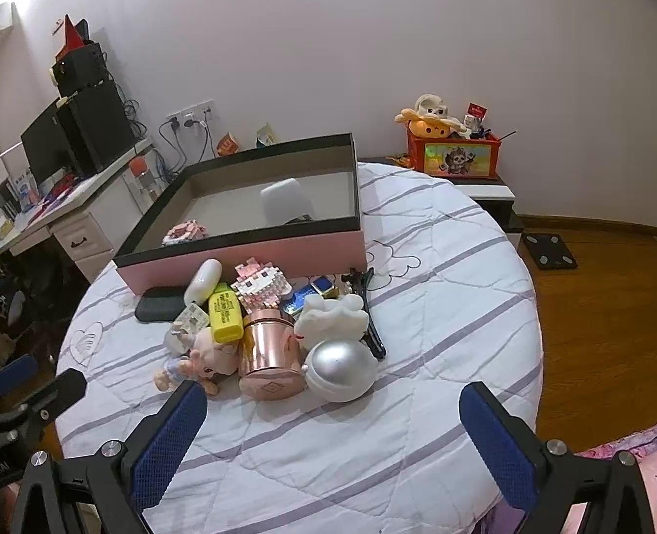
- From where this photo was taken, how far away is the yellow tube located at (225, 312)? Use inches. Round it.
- 8 inches.
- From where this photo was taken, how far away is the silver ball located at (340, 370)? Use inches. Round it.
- 7 inches.
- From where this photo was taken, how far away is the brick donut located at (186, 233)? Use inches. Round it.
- 14 inches.
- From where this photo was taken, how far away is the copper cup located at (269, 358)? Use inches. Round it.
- 7 inches.
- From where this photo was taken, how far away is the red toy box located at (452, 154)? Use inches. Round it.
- 38 inches.
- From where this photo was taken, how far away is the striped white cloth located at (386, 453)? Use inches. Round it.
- 6 inches.
